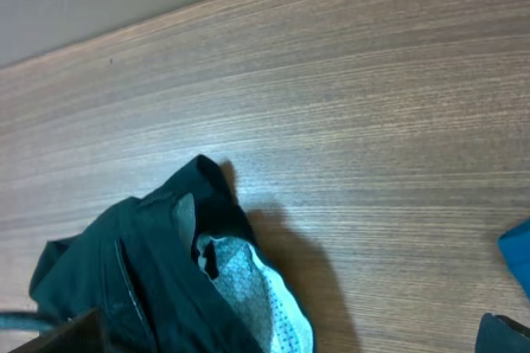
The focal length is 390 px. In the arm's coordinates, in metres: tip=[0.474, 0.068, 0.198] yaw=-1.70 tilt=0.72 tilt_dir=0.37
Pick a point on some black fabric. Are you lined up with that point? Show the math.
Black fabric: pixel (192, 321)
Where the gripper would land if it went straight down: (412, 288)
Gap right in the image ~ -0.142 m
Gap up in the image ~ -0.024 m
Image right, in the arm's axes = (cos(yaw), sin(yaw)) = (cos(-1.70), sin(-1.70)) = (-0.129, -0.992)
Image up, in the arm's axes = (-sin(yaw), cos(yaw)) = (0.992, -0.129)
Move = gap right * image right + gap up * image up = -0.142 * (-0.129, -0.992) + (-0.024) * (0.992, -0.129) = (-0.005, 0.144) m
Goal = tip + move = (0.474, 0.068) + (-0.005, 0.144) = (0.469, 0.212) m
Distance to move = sqrt((-0.005)**2 + 0.144**2) = 0.144 m
Lined up (within 0.02 m)? 0.144 >= 0.02, so no
